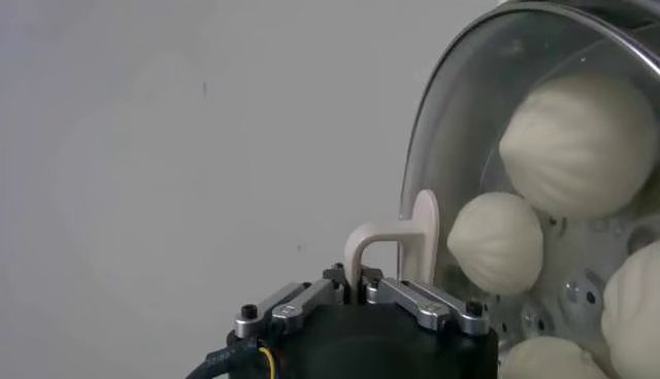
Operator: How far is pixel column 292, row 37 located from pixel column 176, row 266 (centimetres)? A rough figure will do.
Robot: Around 37 centimeters
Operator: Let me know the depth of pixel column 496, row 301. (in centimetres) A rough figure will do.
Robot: Around 29 centimeters
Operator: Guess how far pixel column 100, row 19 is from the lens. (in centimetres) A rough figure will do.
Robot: Around 44 centimeters
